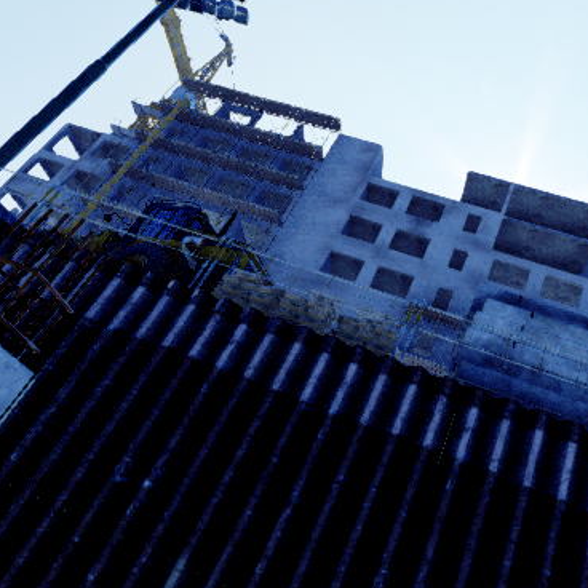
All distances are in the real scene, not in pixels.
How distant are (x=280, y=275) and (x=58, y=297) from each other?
3539cm

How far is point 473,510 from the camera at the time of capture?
21.6 feet

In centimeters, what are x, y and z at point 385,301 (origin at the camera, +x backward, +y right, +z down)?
(-3722, 688, 60)

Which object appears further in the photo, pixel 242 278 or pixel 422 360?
pixel 422 360

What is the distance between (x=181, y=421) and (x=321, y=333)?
3.22 meters

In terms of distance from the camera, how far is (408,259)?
3922 centimetres

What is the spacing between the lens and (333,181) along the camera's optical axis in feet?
147

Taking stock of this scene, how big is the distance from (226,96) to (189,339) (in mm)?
46775

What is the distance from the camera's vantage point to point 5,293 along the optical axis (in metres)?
9.81

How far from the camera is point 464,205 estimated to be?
137 feet

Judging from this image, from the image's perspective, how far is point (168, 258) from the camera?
1246 cm

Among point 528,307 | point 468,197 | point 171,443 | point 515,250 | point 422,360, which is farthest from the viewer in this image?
point 468,197

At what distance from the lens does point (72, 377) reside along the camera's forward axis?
8.49 m

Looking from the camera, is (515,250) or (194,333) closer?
(194,333)

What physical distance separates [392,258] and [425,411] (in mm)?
32663

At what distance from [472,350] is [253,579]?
5.17 m

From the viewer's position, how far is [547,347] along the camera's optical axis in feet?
26.9

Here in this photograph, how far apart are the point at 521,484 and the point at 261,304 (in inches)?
230

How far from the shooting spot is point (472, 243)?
130 feet

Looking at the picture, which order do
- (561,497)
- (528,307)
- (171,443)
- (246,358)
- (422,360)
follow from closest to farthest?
(561,497), (171,443), (246,358), (528,307), (422,360)

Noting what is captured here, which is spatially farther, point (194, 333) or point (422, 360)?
point (422, 360)

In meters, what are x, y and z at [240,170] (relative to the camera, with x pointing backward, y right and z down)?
(-45.68, -4.23, -10.27)

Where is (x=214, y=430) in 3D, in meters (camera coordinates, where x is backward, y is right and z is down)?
(-7.70, -1.16, 2.07)
